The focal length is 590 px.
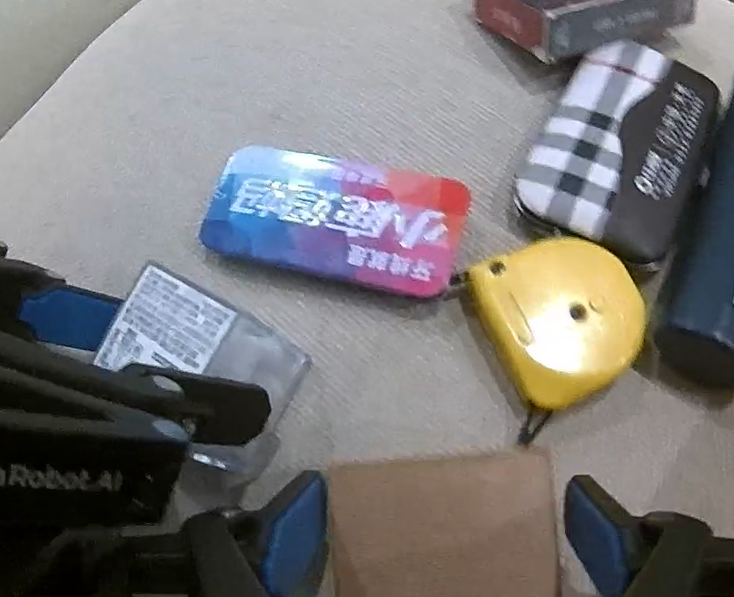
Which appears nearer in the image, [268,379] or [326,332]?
[268,379]

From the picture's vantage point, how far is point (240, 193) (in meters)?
0.199

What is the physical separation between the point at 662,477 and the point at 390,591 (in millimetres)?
99

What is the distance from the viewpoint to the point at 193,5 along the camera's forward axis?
279 millimetres

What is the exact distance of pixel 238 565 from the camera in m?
0.077

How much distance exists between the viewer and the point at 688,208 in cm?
17.3

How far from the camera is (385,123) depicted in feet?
0.735

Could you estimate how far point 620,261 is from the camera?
168mm

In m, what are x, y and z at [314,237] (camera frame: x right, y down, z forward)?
(-0.017, -0.019, 0.189)

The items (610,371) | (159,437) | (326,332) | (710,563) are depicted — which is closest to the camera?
(710,563)

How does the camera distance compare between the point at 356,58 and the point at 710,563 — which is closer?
the point at 710,563

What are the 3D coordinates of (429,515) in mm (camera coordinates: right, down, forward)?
(12, 45, 117)

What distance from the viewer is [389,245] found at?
0.184 m

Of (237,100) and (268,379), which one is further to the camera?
(237,100)

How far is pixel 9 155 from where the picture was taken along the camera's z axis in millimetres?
263

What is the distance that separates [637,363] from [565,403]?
1.35 inches

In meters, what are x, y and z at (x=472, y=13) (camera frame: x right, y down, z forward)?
(0.043, -0.129, 0.244)

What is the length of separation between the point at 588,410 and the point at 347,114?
14.3 cm

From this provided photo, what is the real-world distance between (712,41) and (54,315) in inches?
11.48

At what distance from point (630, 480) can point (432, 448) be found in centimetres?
6.2

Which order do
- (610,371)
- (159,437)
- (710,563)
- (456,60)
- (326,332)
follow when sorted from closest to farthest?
1. (710,563)
2. (159,437)
3. (610,371)
4. (326,332)
5. (456,60)

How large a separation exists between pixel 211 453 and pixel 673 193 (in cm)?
16.0

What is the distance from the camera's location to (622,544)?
8.7 cm
